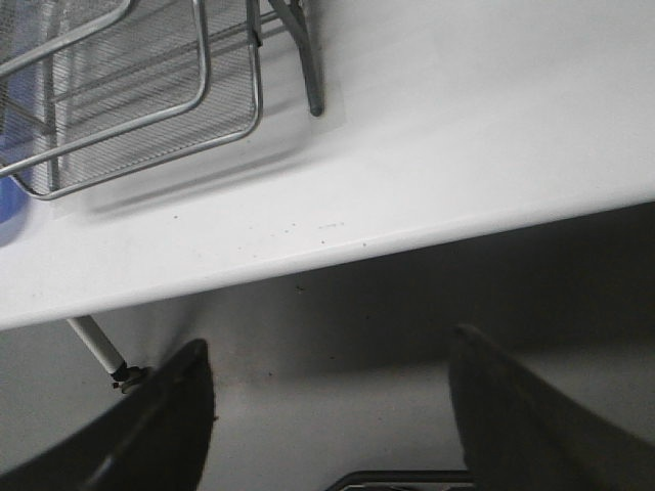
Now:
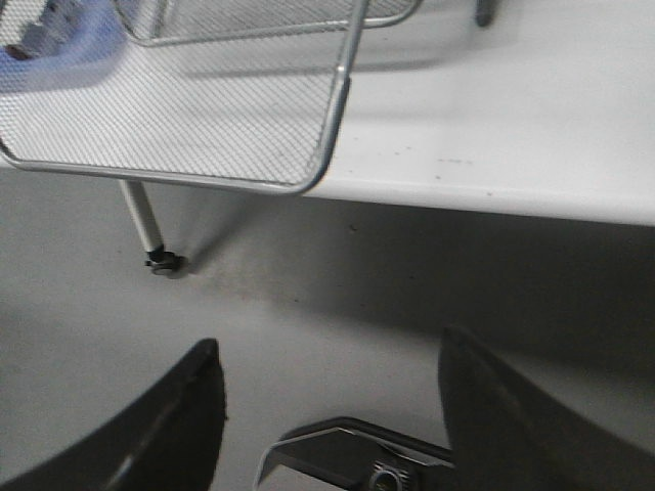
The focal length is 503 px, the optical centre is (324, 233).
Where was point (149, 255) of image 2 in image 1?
[114, 376]
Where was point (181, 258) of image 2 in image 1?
[146, 369]
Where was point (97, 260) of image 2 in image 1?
[64, 399]
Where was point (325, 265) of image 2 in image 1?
[288, 331]
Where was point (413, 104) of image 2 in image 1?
[287, 188]
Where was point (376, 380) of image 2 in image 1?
[367, 425]
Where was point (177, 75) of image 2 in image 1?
[84, 213]
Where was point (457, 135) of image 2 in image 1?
[327, 204]
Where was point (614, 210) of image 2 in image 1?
[455, 229]
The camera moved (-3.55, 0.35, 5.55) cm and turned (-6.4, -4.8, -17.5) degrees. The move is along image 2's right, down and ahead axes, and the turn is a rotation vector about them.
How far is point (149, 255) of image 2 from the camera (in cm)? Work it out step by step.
Match in image 1: (114, 376)
Lens distortion: small
Corrected for the turn = (114, 376) rotated by (6.4, 4.8, 17.5) degrees = (142, 255)
Disparity in x = 142 - 149 = -7 px, too small to triangulate
Depth ≈ 138.1 cm
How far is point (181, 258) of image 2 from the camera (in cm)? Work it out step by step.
Match in image 1: (146, 369)
Lens distortion: small
Corrected for the turn = (146, 369) rotated by (6.4, 4.8, 17.5) degrees = (172, 258)
Disparity in x = 172 - 181 = -9 px, too small to triangulate
Depth ≈ 139.9 cm
